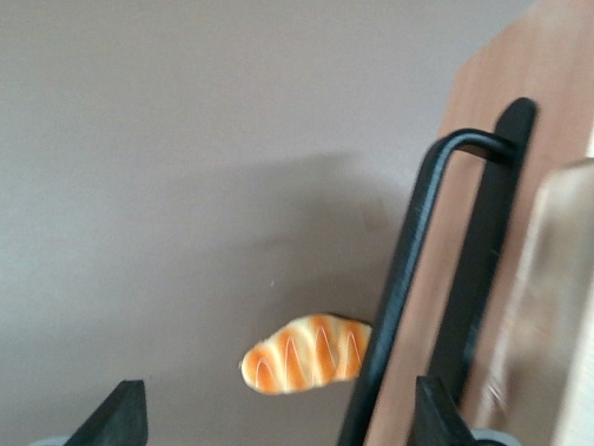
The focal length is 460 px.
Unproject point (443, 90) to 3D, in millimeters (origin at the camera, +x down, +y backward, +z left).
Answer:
(-135, -458, -149)

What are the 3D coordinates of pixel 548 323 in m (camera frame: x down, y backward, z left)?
(0.034, -0.149, -0.084)

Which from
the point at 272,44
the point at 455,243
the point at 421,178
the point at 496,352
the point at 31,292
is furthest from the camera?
the point at 272,44

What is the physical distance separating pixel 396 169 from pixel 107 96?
0.918ft

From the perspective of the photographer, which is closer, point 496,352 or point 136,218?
point 496,352

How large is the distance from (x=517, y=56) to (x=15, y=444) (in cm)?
47.1

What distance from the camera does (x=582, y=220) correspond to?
0.15 meters

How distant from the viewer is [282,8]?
1.464 ft

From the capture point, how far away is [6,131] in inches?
16.12

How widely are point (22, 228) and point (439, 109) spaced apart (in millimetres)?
405

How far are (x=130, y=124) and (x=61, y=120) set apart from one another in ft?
0.20

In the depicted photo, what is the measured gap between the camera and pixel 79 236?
410 millimetres

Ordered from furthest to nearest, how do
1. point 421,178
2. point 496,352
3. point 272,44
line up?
point 272,44 > point 421,178 > point 496,352

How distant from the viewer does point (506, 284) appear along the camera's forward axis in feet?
0.54

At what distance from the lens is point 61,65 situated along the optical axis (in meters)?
0.42

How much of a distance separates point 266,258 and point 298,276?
3.4 cm

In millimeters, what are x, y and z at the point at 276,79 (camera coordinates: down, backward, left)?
(-138, -440, 20)

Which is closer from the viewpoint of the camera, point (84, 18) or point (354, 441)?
point (354, 441)

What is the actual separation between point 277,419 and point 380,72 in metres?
0.35

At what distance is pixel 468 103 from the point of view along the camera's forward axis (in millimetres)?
260

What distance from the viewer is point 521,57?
208mm

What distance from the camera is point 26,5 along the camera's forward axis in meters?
0.42
